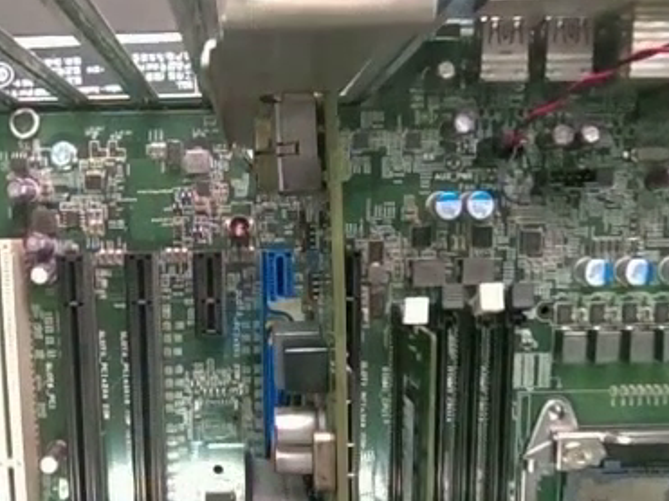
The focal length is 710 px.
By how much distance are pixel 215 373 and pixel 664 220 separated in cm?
14.6

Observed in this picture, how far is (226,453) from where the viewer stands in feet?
0.714

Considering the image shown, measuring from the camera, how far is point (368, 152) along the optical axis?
0.221 m

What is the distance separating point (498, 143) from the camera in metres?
0.209

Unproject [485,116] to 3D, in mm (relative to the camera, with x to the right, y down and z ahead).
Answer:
(44, -39, 224)

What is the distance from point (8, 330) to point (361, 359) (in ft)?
0.349

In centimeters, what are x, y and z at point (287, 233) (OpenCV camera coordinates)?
(-1.5, -0.5, 21.8)

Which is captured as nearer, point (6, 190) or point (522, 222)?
point (6, 190)

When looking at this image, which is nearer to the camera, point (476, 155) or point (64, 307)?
point (64, 307)

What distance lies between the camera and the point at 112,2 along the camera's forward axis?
0.392ft

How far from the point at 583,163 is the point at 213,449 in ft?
0.470

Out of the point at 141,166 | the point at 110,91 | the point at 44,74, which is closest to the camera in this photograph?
the point at 44,74

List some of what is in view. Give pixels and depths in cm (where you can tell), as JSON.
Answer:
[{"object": "gpu", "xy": [291, 426]}, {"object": "motherboard", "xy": [190, 208], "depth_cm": 21.4}]

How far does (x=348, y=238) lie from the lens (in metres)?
0.221

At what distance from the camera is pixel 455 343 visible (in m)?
0.223

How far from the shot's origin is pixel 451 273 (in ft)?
0.738

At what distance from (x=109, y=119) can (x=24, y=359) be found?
76 mm

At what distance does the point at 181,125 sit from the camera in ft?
0.700
